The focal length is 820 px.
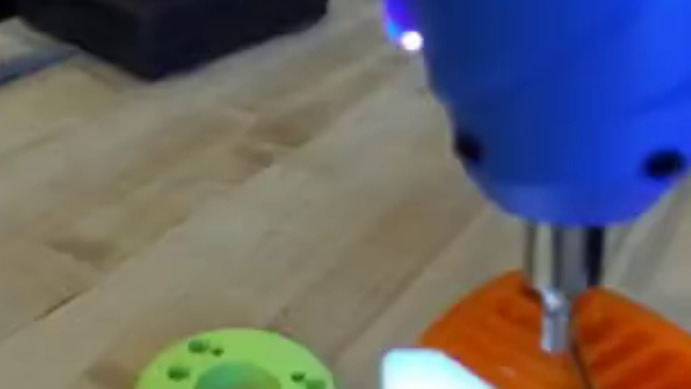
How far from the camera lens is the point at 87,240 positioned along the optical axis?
47.1 cm

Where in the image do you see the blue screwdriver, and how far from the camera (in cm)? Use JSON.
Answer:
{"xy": [601, 14], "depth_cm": 9.3}

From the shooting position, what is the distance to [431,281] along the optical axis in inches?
18.56

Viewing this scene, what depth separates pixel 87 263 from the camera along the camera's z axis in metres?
0.454

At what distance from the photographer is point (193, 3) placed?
65.0 centimetres

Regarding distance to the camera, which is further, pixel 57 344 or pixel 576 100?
pixel 57 344

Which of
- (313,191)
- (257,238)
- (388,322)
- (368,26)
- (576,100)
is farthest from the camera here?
(368,26)

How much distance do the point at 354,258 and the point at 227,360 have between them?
129 millimetres

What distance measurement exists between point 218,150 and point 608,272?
26.9 cm

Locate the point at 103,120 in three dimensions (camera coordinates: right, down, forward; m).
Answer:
(-0.172, -0.052, 0.591)

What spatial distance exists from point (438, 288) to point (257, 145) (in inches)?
7.37

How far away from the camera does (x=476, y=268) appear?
0.487 m

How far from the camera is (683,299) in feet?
1.577

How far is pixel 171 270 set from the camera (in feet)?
1.496

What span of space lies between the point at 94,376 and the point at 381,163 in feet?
0.876

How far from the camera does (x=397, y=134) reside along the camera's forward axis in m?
0.620

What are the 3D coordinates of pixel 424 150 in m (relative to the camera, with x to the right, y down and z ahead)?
(0.058, -0.032, 0.603)

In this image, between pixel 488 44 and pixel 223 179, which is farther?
pixel 223 179
